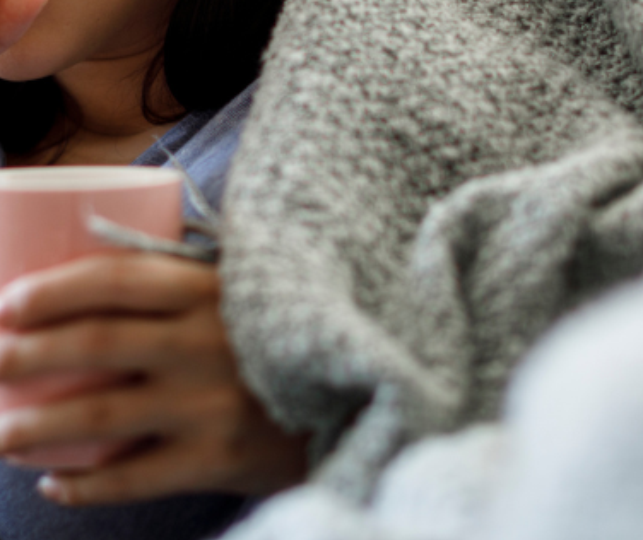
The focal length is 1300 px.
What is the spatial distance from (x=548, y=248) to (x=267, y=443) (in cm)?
14

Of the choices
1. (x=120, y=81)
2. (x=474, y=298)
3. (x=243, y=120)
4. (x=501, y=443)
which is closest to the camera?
(x=501, y=443)

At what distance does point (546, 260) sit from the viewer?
0.54 m

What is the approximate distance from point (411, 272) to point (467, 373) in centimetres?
5

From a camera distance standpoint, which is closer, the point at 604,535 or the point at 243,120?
the point at 604,535

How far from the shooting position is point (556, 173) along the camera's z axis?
57 centimetres

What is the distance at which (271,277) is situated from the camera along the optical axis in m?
0.50

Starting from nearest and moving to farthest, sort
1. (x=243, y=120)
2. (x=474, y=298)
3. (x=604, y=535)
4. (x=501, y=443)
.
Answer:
(x=604, y=535) → (x=501, y=443) → (x=474, y=298) → (x=243, y=120)

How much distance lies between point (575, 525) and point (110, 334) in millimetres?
235

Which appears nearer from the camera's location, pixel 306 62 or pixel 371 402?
pixel 371 402

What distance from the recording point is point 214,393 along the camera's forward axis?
53 centimetres

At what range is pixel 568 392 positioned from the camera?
342 millimetres

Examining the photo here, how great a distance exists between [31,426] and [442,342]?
0.16 metres

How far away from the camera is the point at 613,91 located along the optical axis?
25.7 inches

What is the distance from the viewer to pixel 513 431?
1.27 ft

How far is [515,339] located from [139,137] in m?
0.43

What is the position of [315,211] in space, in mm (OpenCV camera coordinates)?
(-2, -25, 537)

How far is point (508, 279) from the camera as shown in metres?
0.54

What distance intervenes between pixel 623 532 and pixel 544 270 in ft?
0.75

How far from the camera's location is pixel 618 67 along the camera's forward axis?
2.15 ft

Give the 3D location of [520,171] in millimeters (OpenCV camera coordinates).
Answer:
(91, -45, 588)

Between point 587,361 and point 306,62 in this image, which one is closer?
point 587,361

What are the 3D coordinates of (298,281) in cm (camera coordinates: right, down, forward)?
(-1, 0, 50)
